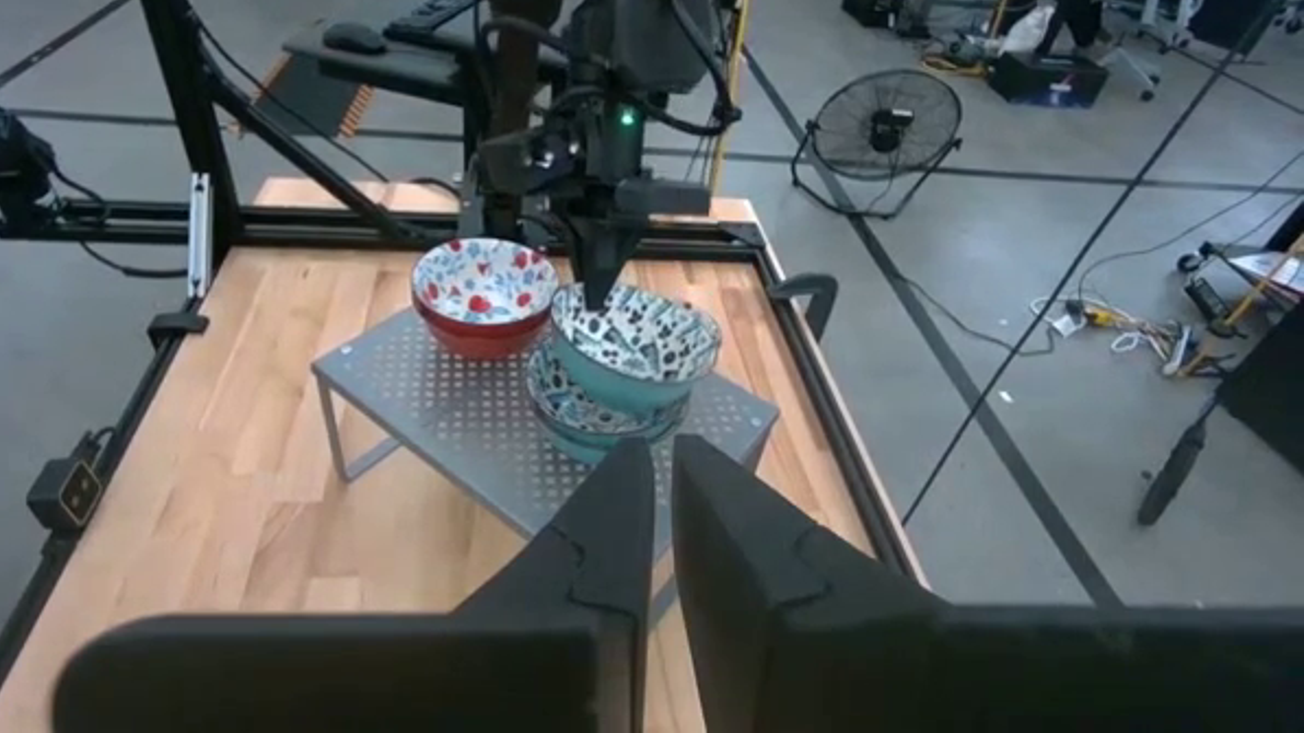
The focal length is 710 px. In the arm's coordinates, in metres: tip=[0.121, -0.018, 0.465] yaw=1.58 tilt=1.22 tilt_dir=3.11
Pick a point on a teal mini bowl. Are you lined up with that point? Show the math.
Teal mini bowl: at (635, 348)
Spot straight below the gripper: below the picture
Offset right in the picture ≈ 0.043 m
Offset up in the picture ≈ 0.322 m
Picture right, in the arm's axes = (cos(yaw), sin(yaw)) = (cos(1.58), sin(1.58)) = (-0.009, 1.000)
Picture up, in the arm's axes = (-sin(yaw), cos(yaw)) = (-1.000, -0.009)
Move = offset right × picture right + offset up × picture up = 0.043 × (-0.009, 1.000) + 0.322 × (-1.000, -0.009) = (-0.322, 0.040) m
Goal = tip + move = (0.121, -0.018) + (-0.322, 0.040) = (-0.201, 0.022) m
Distance to move = √((-0.322)² + 0.040²) = 0.324 m
Lined up (within 0.02 m)? 0.324 ≥ 0.02, so no
